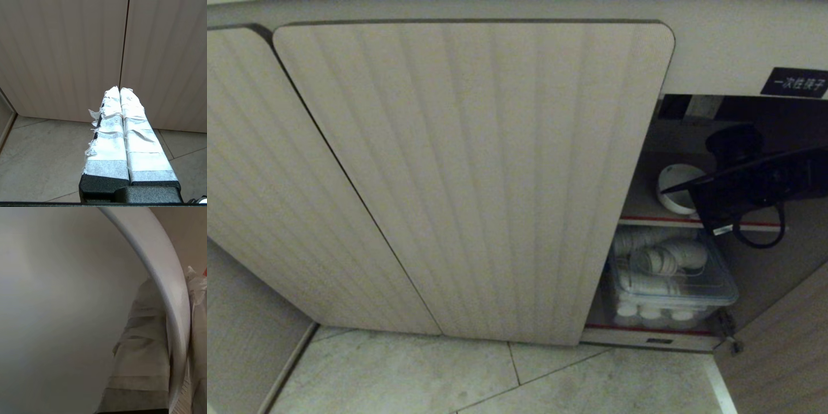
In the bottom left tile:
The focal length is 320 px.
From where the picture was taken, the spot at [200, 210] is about 12 cm away.
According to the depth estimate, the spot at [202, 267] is 13 cm from the camera.
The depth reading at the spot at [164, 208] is 13 cm.
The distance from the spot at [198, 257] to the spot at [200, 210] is 2 cm.
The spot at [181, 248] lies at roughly 13 cm from the camera.
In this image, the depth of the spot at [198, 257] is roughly 13 cm.
